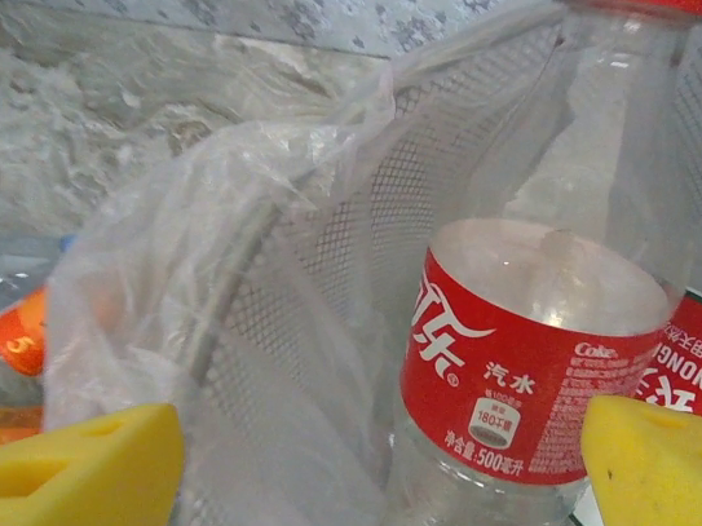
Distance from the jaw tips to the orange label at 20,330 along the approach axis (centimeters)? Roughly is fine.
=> 24 centimeters
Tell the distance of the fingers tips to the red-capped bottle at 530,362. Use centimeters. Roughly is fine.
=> 4 centimeters
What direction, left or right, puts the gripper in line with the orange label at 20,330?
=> Left
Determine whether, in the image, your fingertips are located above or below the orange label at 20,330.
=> Below
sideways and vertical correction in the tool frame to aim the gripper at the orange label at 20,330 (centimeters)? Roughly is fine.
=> 26 centimeters left / 15 centimeters down
